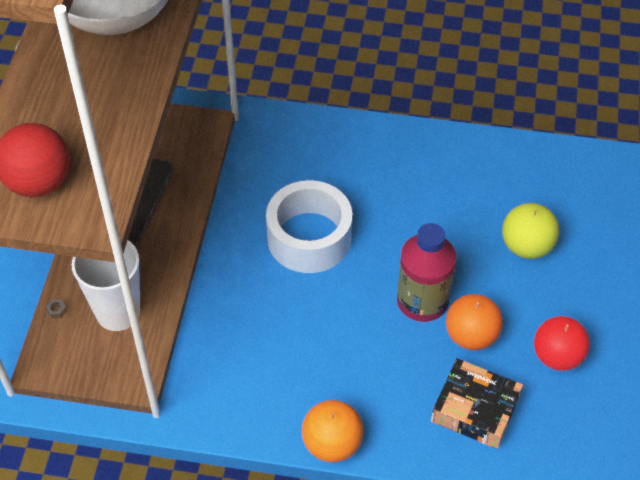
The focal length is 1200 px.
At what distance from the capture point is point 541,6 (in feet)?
9.634

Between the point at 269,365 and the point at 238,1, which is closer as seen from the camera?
the point at 269,365

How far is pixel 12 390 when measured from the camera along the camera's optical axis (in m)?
1.319

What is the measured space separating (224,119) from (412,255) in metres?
0.363

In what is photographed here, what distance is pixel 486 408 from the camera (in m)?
1.283

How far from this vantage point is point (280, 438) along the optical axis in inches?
51.03

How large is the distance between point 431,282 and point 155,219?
35.3 cm

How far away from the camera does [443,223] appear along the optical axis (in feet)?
4.798

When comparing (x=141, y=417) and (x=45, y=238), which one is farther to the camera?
(x=141, y=417)

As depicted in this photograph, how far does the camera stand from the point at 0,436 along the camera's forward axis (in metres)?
2.267

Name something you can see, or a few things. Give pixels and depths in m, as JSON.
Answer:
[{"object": "cup", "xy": [112, 297], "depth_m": 1.285}]

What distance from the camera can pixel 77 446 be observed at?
225.6cm

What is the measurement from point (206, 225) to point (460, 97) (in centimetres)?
142.1

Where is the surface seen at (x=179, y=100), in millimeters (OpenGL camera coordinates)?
(-184, 183, -1578)

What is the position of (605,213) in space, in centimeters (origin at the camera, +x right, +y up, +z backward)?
(34.9, 3.2, -147.2)

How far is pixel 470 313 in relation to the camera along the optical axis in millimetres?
1321

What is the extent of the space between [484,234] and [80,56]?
53.5 centimetres

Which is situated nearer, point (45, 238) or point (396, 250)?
point (45, 238)
